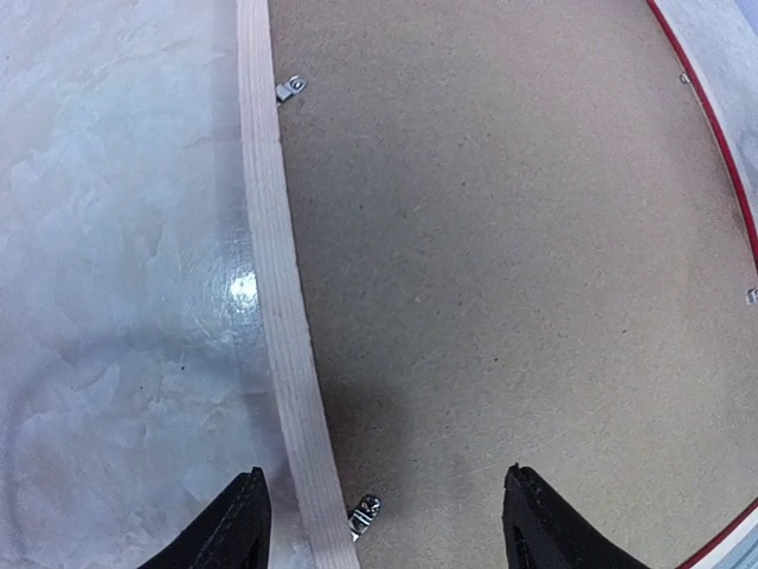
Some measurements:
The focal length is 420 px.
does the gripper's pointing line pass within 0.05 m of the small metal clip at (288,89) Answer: no
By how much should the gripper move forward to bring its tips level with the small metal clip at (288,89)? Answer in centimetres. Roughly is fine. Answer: 12
